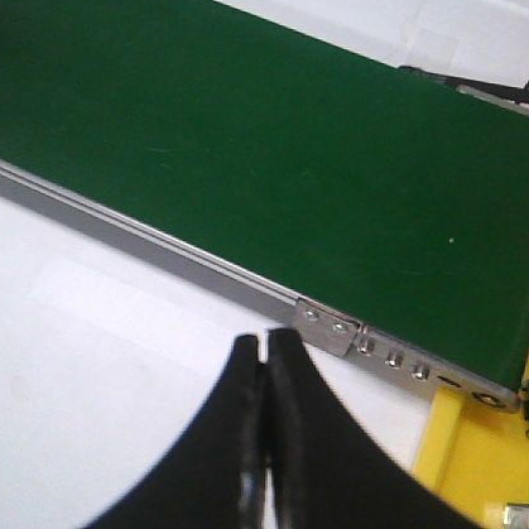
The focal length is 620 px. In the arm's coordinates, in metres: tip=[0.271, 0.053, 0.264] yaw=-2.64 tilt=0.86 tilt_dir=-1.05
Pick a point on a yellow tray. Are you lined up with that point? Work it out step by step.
Yellow tray: pixel (476, 460)
Spot straight below the gripper: (284, 478)
Offset right in the image ~ 0.104 m
Offset up in the image ~ 0.013 m
Image right, in the arm's axes = (cos(yaw), sin(yaw)) = (cos(-2.64), sin(-2.64)) = (-0.877, -0.481)
Image up, in the arm's axes = (-sin(yaw), cos(yaw)) = (0.481, -0.877)
Move = offset right * image right + offset up * image up = 0.104 * (-0.877, -0.481) + 0.013 * (0.481, -0.877) = (-0.085, -0.061) m
New position = tip + move = (0.271, 0.053) + (-0.085, -0.061) = (0.186, -0.008) m
Distance to move = sqrt((-0.085)**2 + (-0.061)**2) = 0.105 m
Lined up (within 0.02 m)? 0.105 >= 0.02, so no
